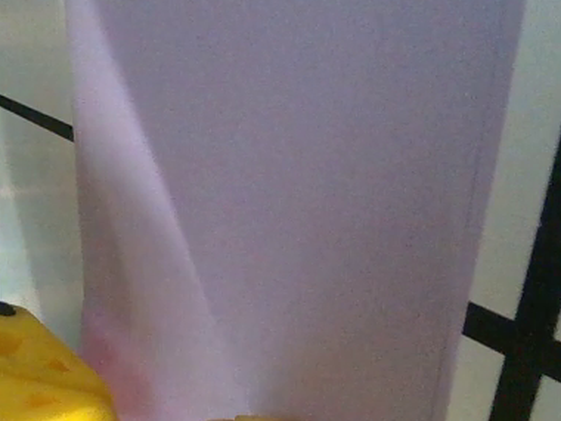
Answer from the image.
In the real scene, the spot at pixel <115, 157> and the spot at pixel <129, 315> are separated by 1.3 inches, point to point.
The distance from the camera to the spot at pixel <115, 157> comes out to 4.3 inches.
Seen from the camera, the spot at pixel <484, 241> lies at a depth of 2.2 inches.
